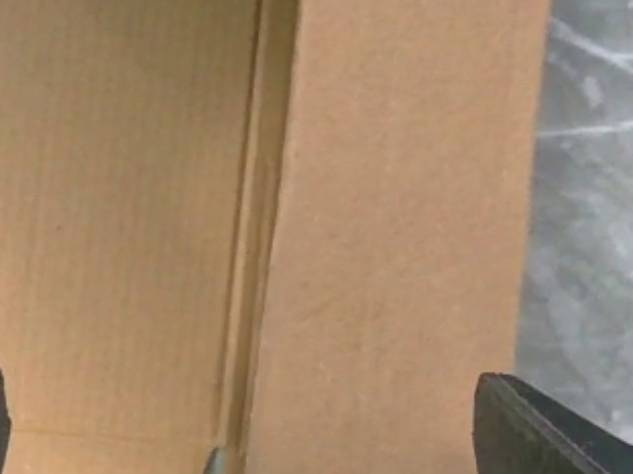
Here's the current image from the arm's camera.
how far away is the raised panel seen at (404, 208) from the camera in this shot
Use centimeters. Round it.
About 17 cm.

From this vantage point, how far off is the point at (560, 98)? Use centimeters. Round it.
Close to 27 cm.

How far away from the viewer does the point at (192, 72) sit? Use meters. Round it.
It's roughly 0.25 m from the lens.

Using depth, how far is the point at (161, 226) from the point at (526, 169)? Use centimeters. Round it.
Estimated: 11 cm.

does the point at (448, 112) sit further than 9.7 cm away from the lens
yes

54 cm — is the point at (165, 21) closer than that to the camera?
yes

